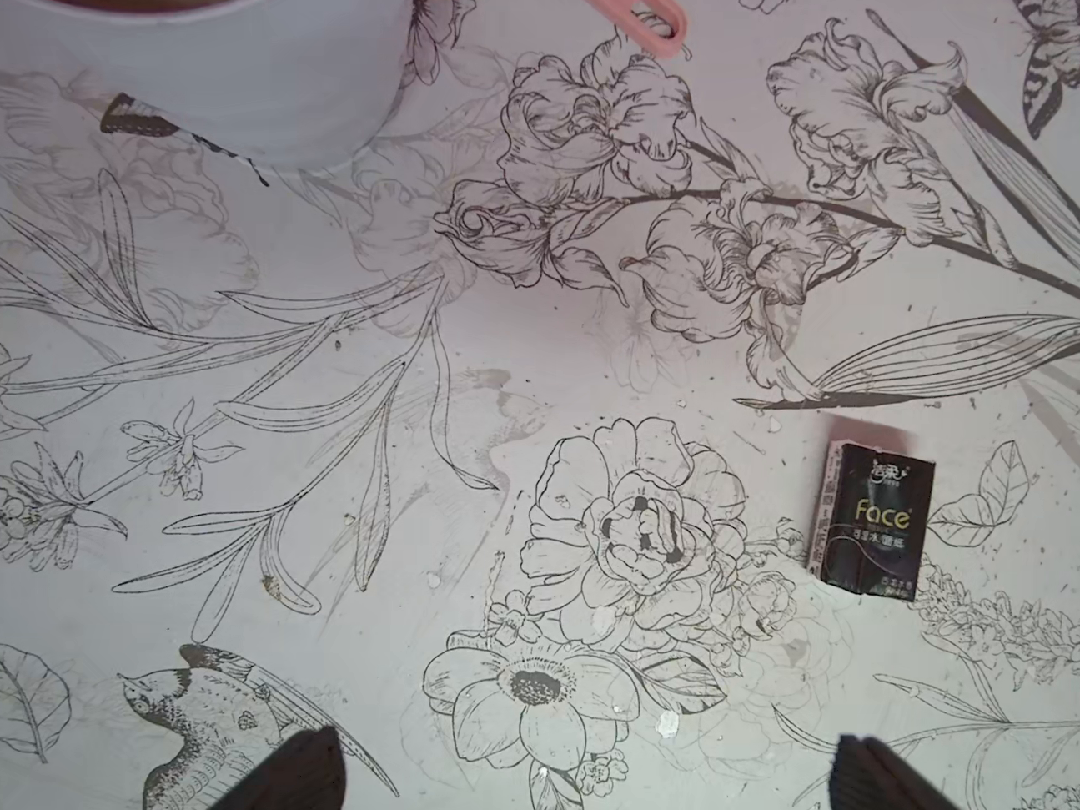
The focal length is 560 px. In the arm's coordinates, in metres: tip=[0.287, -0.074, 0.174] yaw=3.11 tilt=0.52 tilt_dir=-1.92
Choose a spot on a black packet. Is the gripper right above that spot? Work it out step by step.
Black packet: pixel (864, 556)
Going straight down, the gripper lands at: (534, 577)
Offset right in the image ≈ 0.146 m
Offset up in the image ≈ 0.008 m
Image right, in the arm's axes = (cos(yaw), sin(yaw)) = (cos(3.11), sin(3.11)) = (-1.000, 0.032)
Image up, in the arm's axes = (-sin(yaw), cos(yaw)) = (-0.032, -1.000)
Move = offset right · image right + offset up · image up = 0.146 · (-1.000, 0.032) + 0.008 · (-0.032, -1.000) = (-0.146, -0.003) m
Goal = tip + move = (0.287, -0.074) + (-0.146, -0.003) = (0.141, -0.077) m
Distance to move = √((-0.146)² + (-0.003)²) = 0.146 m
Lined up (within 0.02 m)? 0.146 ≥ 0.02, so no
